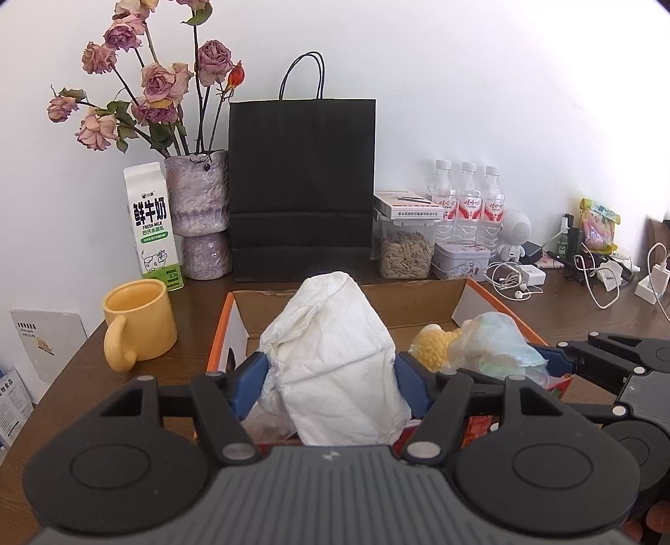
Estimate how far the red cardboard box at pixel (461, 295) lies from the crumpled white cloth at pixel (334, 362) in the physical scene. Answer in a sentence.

The Euclidean distance from the crumpled white cloth at pixel (334, 362) to the red cardboard box at pixel (461, 295) measures 35 cm.

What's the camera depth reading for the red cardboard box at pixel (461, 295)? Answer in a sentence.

The red cardboard box at pixel (461, 295) is at a depth of 43 cm.

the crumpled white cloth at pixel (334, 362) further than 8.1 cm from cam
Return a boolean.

True

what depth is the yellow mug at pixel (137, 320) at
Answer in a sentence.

The distance between the lens and the yellow mug at pixel (137, 320) is 32 cm.

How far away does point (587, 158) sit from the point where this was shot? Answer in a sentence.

The distance from the camera to point (587, 158) comes out to 62 cm.

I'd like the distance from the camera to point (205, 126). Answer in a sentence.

Looking through the camera, point (205, 126) is about 54 cm away.

